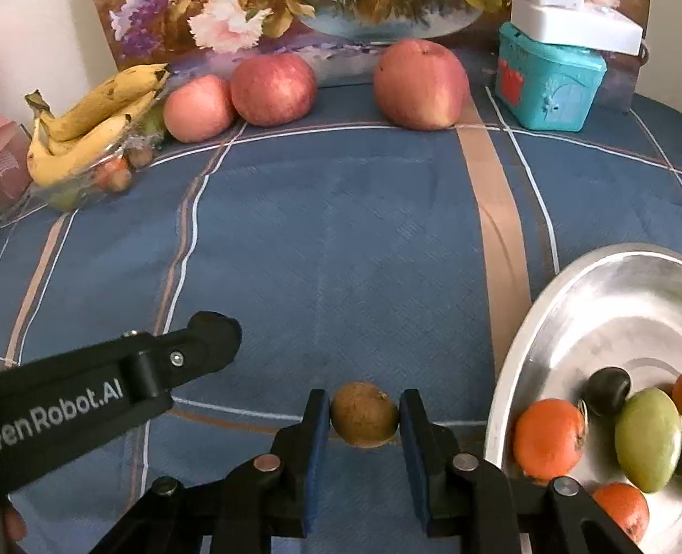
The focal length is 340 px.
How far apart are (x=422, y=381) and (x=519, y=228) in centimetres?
11.0

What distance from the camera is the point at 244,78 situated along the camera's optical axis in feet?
0.824

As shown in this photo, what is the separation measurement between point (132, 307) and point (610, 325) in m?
0.313

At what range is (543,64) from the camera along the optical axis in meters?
0.186

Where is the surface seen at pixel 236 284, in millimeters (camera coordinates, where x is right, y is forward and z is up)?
(-65, 202, -4)

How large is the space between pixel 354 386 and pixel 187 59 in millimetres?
373

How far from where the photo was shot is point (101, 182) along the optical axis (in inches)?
10.54

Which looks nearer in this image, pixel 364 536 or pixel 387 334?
pixel 364 536

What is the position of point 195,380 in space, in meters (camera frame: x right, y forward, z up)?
(-0.084, 0.174, -0.057)

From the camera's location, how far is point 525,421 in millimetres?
118

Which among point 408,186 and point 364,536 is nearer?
point 364,536

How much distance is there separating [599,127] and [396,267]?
0.909 feet

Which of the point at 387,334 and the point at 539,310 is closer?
the point at 539,310

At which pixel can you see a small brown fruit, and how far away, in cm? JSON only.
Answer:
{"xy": [364, 415], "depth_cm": 11.5}

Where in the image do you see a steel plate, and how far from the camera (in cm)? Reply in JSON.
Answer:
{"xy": [637, 320], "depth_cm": 14.5}

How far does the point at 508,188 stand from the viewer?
0.656 ft

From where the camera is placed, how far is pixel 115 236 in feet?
0.827

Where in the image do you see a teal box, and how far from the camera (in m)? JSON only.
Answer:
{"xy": [549, 84], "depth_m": 0.199}

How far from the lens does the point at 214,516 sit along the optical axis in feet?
0.196

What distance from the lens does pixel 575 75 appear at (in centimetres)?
18.5

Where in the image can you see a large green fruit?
[648,441]
